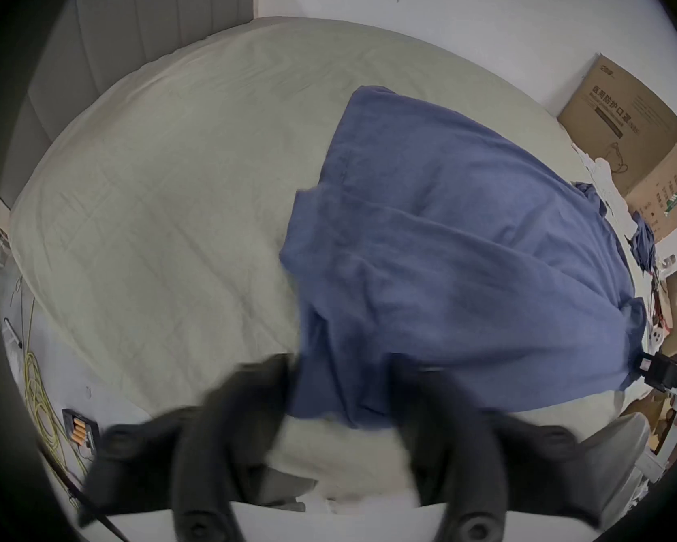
nearer item, point <359, 174> vs point <477, 86>: point <359, 174>
point <515, 232> distance from lens: 19.2cm
distance camera to point <318, 257>: 15.6cm
